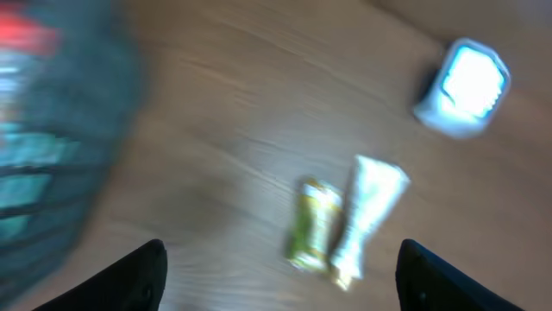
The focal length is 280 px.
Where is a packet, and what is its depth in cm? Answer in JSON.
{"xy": [312, 225], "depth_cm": 42.9}
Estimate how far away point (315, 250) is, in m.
0.42
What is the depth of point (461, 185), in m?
0.53
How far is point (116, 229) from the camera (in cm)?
42.4
